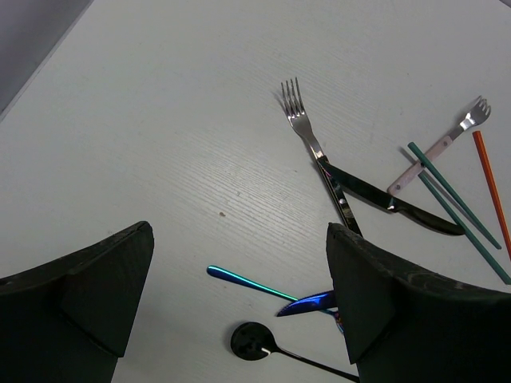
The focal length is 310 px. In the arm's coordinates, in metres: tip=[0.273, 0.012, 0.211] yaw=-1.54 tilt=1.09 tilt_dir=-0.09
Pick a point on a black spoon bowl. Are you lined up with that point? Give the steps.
Black spoon bowl: pixel (255, 341)
Where the gripper would land, going straight down: (205, 243)
Error right in the picture ~ 0.053 m
Error up in the picture ~ -0.101 m
Picture right, in the arm's axes = (cos(yaw), sin(yaw)) = (cos(-1.54), sin(-1.54)) = (0.031, -1.000)
Picture up, in the arm's axes = (-sin(yaw), cos(yaw)) = (1.000, 0.031)
Move = error right * picture right + error up * picture up = 0.053 * (0.031, -1.000) + (-0.101) * (1.000, 0.031) = (-0.099, -0.056) m
Target = tip + move = (0.273, 0.012) + (-0.099, -0.056) = (0.174, -0.044) m
Length of the move = sqrt((-0.099)**2 + (-0.056)**2) = 0.114 m
Lined up (within 0.02 m)? 0.114 >= 0.02, so no
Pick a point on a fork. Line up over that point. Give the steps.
Fork: pixel (299, 120)
Where the gripper would land, going straight down: (205, 243)
Error right in the picture ~ 0.110 m
Error up in the picture ~ 0.150 m
Picture right, in the arm's axes = (cos(yaw), sin(yaw)) = (cos(-1.54), sin(-1.54)) = (0.031, -1.000)
Picture up, in the arm's axes = (-sin(yaw), cos(yaw)) = (1.000, 0.031)
Move = error right * picture right + error up * picture up = 0.110 * (0.031, -1.000) + 0.150 * (1.000, 0.031) = (0.153, -0.105) m
Target = tip + move = (0.273, 0.012) + (0.153, -0.105) = (0.426, -0.093) m
Length of the move = sqrt(0.153**2 + (-0.105)**2) = 0.186 m
Lined up before moving (within 0.02 m)? 0.186 >= 0.02, so no
